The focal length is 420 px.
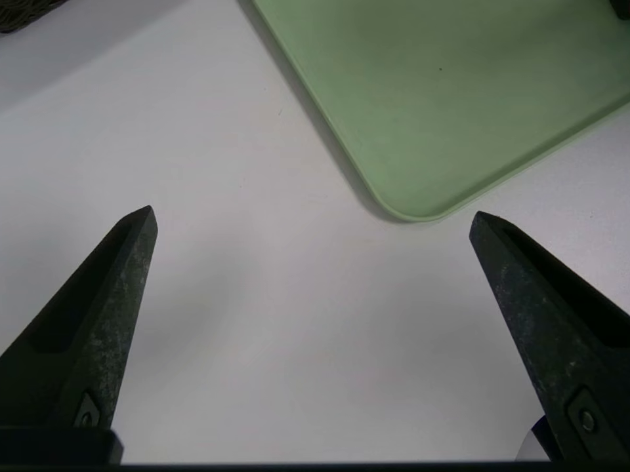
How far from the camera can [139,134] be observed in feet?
0.94

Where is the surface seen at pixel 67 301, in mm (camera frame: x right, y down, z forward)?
(-50, 13, 81)

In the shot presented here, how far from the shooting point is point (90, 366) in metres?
0.07

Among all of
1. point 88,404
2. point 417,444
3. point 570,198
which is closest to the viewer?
point 88,404

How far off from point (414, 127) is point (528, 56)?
0.09m

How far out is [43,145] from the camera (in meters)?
0.28

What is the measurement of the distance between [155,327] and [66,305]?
0.680ft

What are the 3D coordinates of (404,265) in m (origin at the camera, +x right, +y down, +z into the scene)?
(0.058, 0.019, 0.286)

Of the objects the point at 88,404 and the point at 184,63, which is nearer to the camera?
the point at 88,404

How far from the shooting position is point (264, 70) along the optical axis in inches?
11.60

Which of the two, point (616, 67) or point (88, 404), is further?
point (616, 67)

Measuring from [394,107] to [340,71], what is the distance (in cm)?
4.5

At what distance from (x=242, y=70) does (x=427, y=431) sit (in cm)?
27.2

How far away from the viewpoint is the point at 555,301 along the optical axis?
3.55 inches

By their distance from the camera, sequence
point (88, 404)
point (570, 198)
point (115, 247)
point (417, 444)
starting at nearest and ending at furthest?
point (88, 404)
point (115, 247)
point (417, 444)
point (570, 198)

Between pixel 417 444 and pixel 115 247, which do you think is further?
pixel 417 444

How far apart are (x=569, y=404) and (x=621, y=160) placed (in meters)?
0.28

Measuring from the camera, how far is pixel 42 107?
284 mm

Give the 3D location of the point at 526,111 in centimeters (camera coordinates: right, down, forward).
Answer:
(14.2, -8.4, 29.7)

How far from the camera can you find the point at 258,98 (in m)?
0.29

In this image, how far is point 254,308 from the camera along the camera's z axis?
27.8cm

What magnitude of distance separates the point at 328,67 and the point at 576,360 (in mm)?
256

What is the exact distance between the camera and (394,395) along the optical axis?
0.28m
